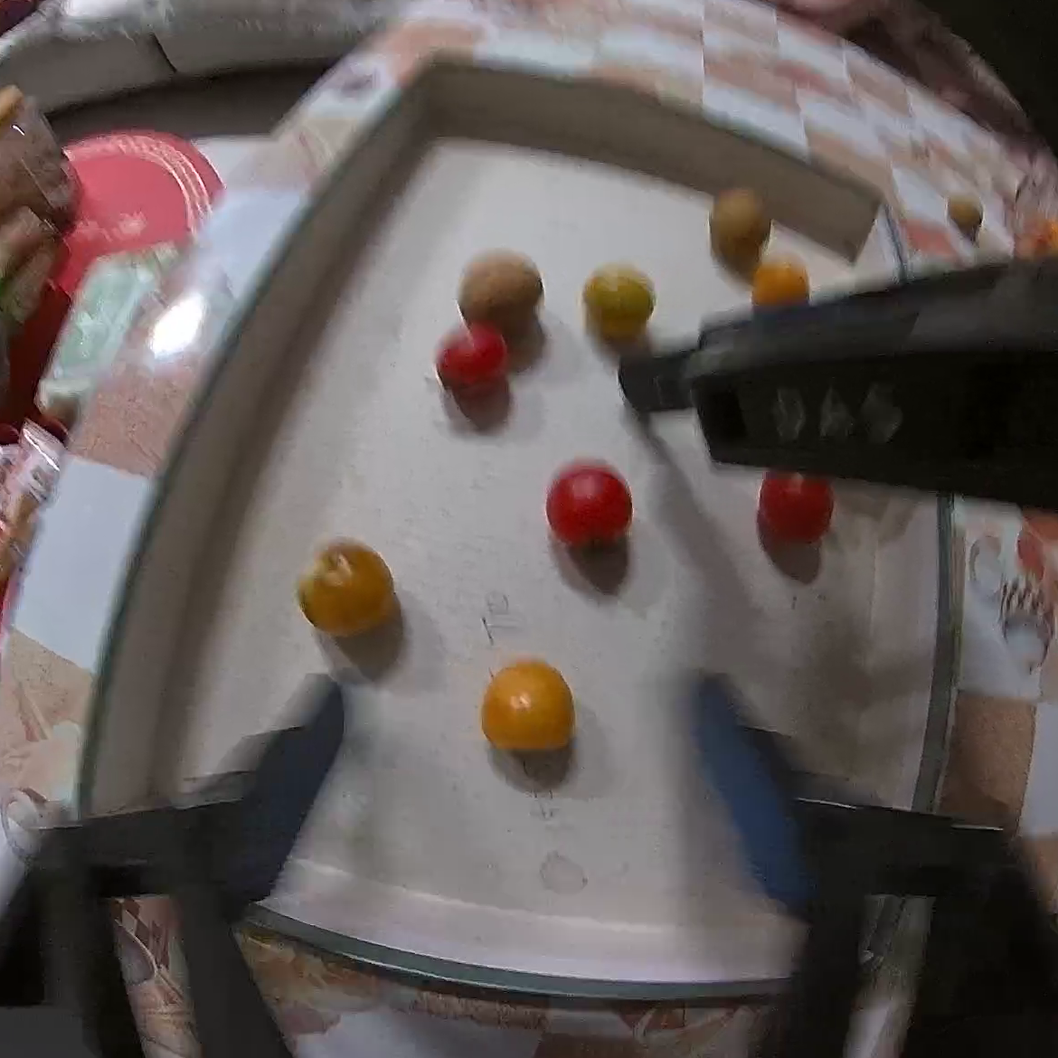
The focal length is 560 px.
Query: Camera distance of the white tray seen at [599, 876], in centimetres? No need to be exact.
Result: 12
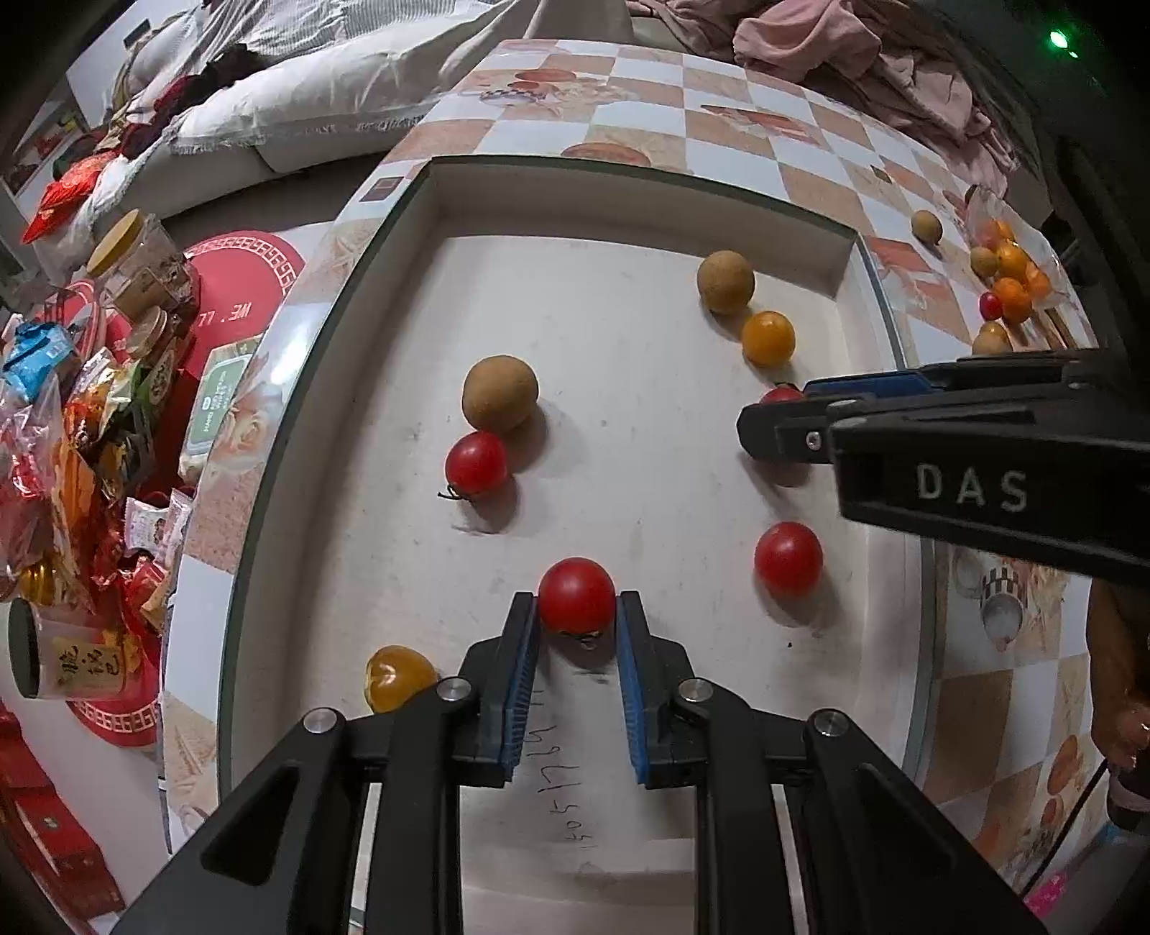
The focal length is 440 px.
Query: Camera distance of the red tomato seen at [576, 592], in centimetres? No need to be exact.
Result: 11
